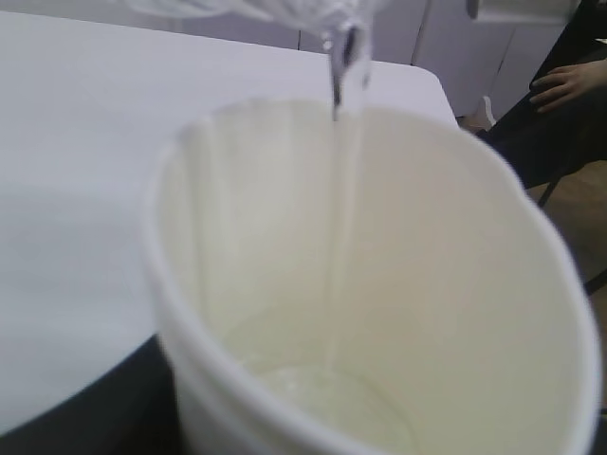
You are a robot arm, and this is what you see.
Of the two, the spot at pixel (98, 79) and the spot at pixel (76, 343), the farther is the spot at pixel (98, 79).
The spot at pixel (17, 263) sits 9.6 inches from the camera.
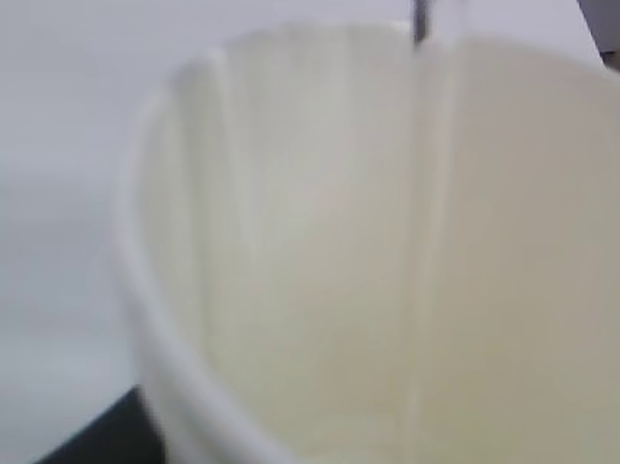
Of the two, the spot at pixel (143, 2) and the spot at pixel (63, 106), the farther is the spot at pixel (143, 2).
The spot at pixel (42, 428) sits 8.5 inches from the camera.
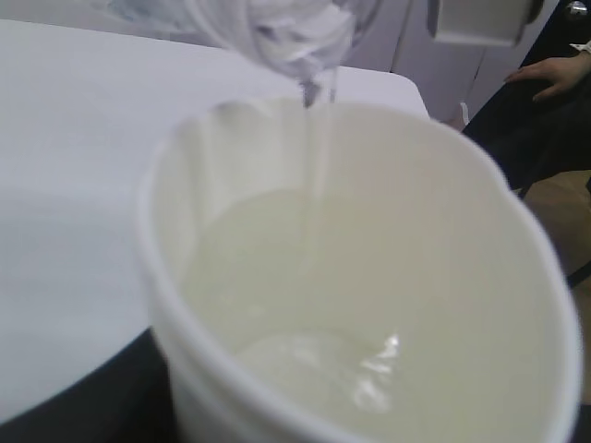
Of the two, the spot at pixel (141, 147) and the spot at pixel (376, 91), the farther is the spot at pixel (376, 91).
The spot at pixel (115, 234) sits 10.6 inches from the camera.
